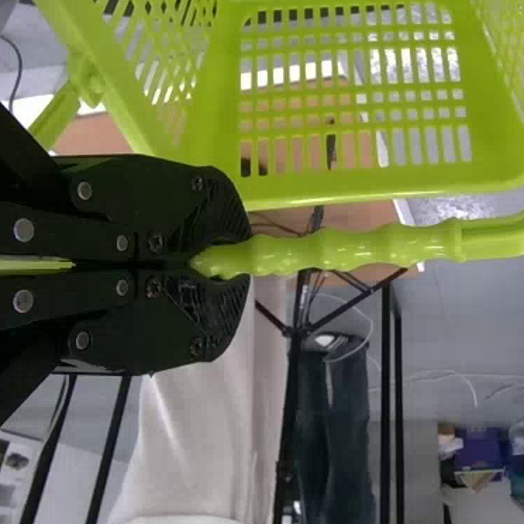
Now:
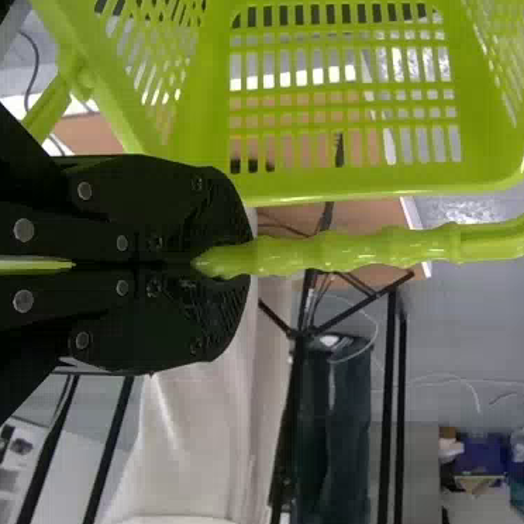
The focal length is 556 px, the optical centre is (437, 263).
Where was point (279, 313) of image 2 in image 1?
[275, 312]
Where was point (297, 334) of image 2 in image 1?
[293, 332]
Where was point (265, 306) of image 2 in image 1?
[261, 306]
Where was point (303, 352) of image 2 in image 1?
[299, 352]
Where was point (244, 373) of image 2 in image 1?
[244, 373]
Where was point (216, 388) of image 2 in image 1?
[215, 388]
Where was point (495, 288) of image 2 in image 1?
[488, 280]
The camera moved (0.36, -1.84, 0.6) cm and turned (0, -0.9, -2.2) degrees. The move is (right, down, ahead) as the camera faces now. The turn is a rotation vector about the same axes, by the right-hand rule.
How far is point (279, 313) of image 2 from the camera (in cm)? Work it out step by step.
In image 1: (275, 312)
Lens distortion: small
With the camera's turn undone = (275, 312) rotated by (0, 0.9, 2.2) degrees = (283, 306)
Disparity in y = 306 - 313 = -7 px, too small to triangulate
Estimated depth ≈ 140.3 cm
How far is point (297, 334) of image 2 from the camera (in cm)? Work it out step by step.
In image 1: (293, 332)
Lens distortion: small
With the camera's turn undone = (293, 332) rotated by (0, 0.9, 2.2) degrees = (300, 326)
Disparity in y = 326 - 334 = -8 px, too small to triangulate
Estimated depth ≈ 136.3 cm
